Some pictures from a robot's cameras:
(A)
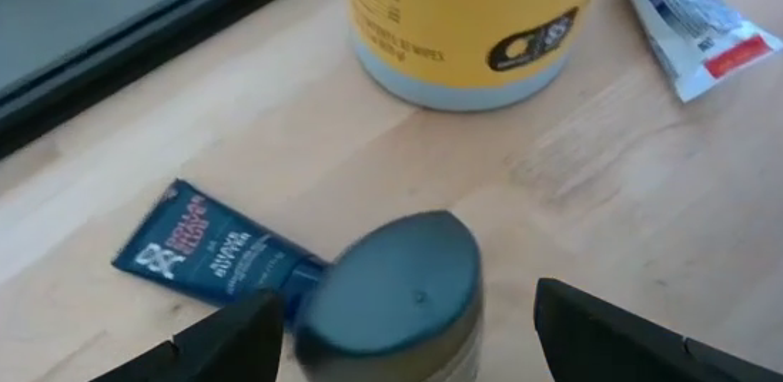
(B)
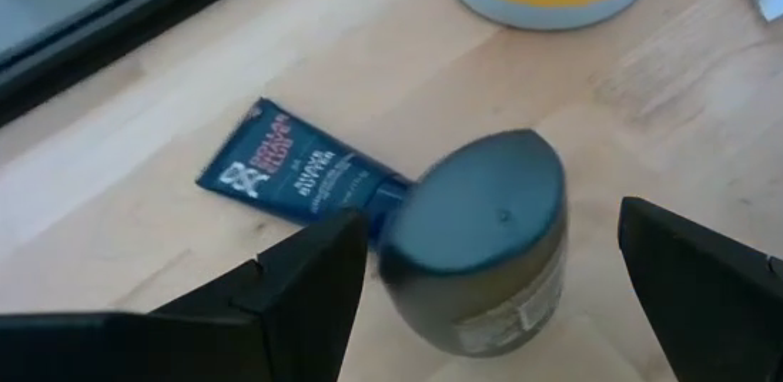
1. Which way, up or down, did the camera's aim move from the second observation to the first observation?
Up
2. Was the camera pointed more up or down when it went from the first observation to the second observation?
Down
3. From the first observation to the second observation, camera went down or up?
Down
